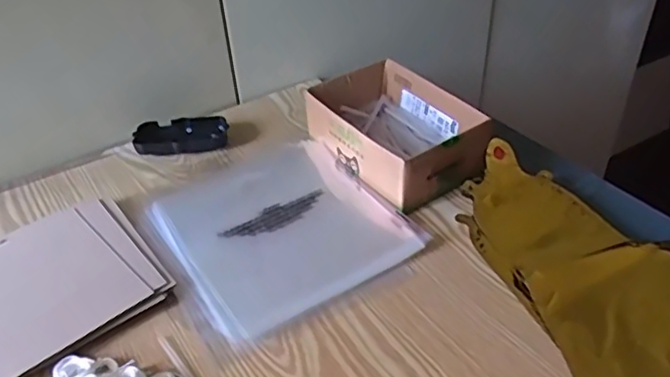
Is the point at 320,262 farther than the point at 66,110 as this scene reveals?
No

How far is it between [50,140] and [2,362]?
0.333m

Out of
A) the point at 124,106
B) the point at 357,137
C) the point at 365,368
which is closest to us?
the point at 365,368

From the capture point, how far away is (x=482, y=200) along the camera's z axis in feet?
2.083

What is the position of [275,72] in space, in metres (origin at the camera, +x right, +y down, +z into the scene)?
(-0.108, -0.211, 1.090)

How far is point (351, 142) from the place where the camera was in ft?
2.114

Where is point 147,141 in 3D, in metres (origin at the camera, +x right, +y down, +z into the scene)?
(-0.225, -0.056, 0.718)

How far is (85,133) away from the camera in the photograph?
0.765 metres

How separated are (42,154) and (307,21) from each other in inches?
19.51

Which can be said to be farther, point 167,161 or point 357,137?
point 167,161

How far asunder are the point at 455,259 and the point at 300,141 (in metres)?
0.262

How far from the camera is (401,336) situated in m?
0.506

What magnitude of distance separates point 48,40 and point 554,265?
628 mm

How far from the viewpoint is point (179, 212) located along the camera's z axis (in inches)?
24.86

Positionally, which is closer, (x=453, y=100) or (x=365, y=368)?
(x=365, y=368)

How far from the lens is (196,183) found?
27.07 inches

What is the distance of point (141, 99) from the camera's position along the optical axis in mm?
782

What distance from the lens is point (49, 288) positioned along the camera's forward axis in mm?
547

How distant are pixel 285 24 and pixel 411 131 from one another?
41.7 centimetres

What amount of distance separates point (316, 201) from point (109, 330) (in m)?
0.236

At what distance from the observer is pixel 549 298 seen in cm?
53.0

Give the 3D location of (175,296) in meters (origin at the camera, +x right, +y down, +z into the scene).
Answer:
(-0.148, 0.100, 0.553)

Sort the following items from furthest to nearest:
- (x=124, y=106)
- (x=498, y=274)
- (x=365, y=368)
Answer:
(x=124, y=106), (x=498, y=274), (x=365, y=368)
